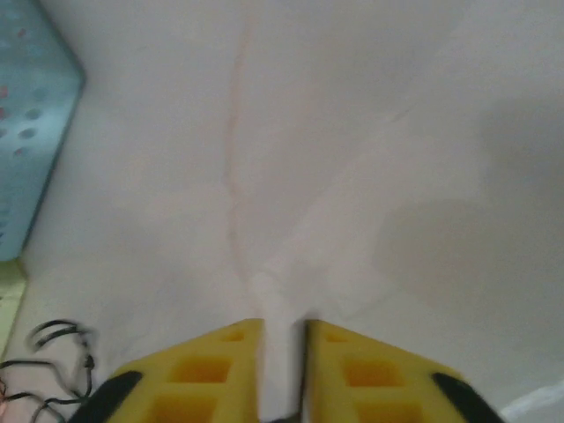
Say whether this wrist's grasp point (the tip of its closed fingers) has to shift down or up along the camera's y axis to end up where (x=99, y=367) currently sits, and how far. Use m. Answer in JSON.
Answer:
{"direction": "down", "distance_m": 0.081}

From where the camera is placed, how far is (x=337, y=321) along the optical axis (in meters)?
0.130

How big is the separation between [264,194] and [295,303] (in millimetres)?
46

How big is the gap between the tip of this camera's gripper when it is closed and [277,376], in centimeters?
7.1

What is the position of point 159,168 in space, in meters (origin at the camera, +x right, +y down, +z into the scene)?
(-0.061, -0.022, 0.175)

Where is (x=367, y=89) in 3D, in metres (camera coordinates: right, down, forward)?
(0.028, -0.039, 0.109)

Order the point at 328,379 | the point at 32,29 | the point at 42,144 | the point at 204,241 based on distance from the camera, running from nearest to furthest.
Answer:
the point at 328,379
the point at 204,241
the point at 32,29
the point at 42,144

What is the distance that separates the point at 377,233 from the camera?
11.6 cm

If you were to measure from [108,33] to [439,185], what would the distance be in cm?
17.9

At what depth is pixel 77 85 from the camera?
0.197 m

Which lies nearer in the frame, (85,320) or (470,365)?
(470,365)

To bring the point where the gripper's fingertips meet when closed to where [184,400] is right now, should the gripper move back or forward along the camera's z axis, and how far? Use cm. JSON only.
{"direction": "back", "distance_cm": 3.5}

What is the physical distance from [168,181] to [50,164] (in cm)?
11.7

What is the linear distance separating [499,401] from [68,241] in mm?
264

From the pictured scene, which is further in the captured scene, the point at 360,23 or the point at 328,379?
the point at 360,23

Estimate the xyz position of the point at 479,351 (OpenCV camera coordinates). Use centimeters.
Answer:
(6.0, 4.2, 10.3)

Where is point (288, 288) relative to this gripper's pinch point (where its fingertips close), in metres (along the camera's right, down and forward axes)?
(0.002, -0.002, 0.047)

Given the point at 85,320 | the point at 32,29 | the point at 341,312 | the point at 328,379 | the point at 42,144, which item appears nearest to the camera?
the point at 328,379

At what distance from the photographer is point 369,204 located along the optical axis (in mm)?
115

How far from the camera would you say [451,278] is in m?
0.105

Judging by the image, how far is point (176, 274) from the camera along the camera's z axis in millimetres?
181

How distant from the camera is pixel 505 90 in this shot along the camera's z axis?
0.089m

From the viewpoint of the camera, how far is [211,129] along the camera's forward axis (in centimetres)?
15.0

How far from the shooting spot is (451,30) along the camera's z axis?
9.4cm

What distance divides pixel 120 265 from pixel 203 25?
0.479 feet

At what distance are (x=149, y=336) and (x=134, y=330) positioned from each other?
0.62 inches

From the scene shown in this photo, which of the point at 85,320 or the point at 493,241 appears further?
the point at 85,320
